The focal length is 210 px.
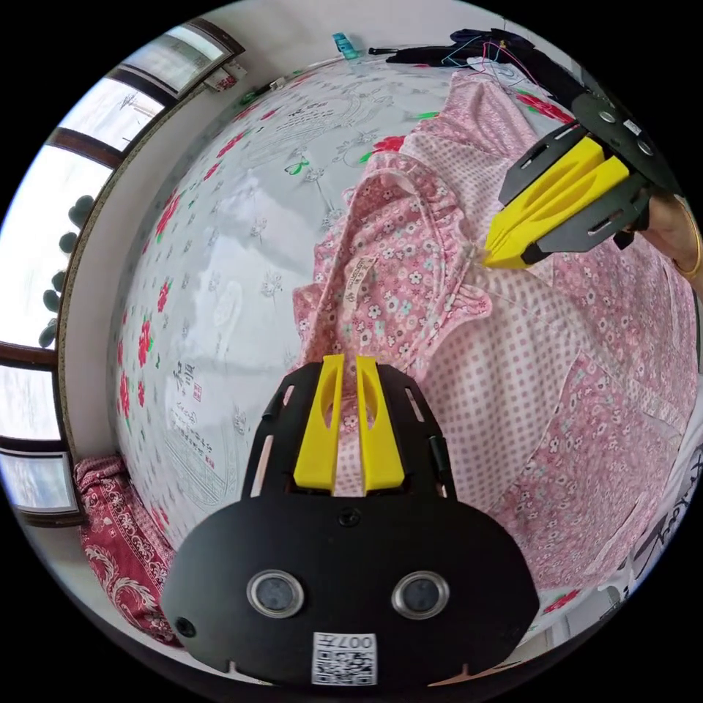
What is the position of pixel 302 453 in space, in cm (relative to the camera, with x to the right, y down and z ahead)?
(-1.9, 3.4, 6.8)

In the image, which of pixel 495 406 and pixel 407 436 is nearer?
pixel 407 436

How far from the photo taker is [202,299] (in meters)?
0.268

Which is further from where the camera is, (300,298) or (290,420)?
(300,298)

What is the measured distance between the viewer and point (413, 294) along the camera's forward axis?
0.161 meters

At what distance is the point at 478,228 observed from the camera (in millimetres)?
140

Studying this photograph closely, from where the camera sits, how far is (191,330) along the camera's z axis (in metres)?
0.275

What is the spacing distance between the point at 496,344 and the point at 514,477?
113 mm

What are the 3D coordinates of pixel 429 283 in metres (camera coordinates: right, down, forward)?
(0.062, -0.062, 0.157)

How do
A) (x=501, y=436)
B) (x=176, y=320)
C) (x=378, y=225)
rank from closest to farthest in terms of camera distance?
(x=501, y=436)
(x=378, y=225)
(x=176, y=320)

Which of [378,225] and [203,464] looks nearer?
[378,225]

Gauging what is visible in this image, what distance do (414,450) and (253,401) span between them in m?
0.202

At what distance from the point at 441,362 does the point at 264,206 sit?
1.022 feet

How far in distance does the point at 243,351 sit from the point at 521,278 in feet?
0.959

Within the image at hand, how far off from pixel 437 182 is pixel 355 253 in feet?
0.345

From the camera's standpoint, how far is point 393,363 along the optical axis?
16.4 cm

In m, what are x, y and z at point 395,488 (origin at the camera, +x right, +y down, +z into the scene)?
(0.014, 0.044, 0.061)

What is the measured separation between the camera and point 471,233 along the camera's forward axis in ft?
0.460

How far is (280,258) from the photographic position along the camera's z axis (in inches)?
8.49

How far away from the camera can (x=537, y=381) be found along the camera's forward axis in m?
0.123

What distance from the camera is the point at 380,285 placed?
0.556ft

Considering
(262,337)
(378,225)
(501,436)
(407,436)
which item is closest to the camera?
(407,436)
